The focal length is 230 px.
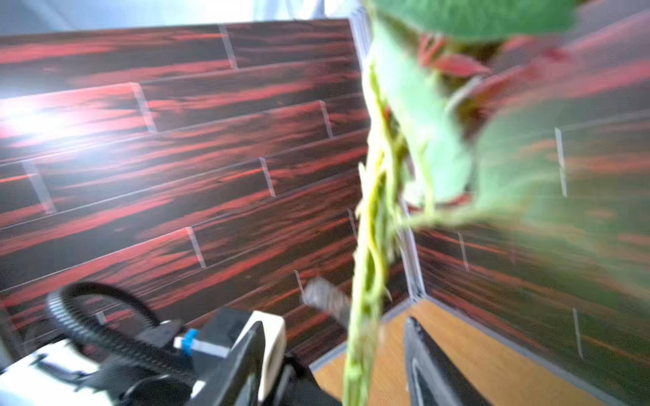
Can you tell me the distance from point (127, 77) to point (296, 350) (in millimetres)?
822

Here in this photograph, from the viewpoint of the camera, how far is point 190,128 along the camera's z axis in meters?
0.575

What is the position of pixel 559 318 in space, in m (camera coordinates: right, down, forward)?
(0.484, 0.230, 0.477)

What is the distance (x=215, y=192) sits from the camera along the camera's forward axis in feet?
1.985

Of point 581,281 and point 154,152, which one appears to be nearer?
point 581,281

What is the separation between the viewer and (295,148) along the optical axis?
2.260 ft

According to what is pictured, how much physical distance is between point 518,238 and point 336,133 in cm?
54.1

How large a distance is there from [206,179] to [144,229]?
0.177 m

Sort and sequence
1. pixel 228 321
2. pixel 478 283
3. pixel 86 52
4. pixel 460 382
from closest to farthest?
pixel 460 382 < pixel 228 321 < pixel 86 52 < pixel 478 283

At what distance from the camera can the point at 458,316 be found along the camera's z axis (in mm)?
717

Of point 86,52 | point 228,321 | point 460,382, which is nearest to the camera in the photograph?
point 460,382

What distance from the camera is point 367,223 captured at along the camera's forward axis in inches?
4.51

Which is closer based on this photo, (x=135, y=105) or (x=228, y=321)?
(x=228, y=321)

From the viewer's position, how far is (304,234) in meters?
0.718

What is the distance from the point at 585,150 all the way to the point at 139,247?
906 millimetres

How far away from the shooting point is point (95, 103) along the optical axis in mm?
498

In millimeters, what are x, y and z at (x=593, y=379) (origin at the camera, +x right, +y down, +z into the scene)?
(530, 334, 455)

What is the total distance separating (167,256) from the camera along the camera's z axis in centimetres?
57.0

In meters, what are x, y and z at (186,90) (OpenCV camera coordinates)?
(-0.356, -0.259, 0.568)

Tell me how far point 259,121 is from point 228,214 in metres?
0.257

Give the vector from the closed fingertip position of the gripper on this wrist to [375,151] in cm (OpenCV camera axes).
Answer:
(2.1, -7.2, 0.8)

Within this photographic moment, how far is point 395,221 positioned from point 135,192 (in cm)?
64.9

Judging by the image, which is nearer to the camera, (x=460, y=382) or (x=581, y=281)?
(x=460, y=382)

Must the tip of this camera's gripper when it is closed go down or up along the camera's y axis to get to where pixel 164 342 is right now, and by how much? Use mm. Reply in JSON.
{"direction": "down", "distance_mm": 60}

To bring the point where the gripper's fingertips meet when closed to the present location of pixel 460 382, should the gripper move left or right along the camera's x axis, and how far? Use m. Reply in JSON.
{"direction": "right", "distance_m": 0.036}

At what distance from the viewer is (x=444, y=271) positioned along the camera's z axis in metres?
0.741

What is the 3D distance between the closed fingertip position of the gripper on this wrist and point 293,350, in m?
0.751
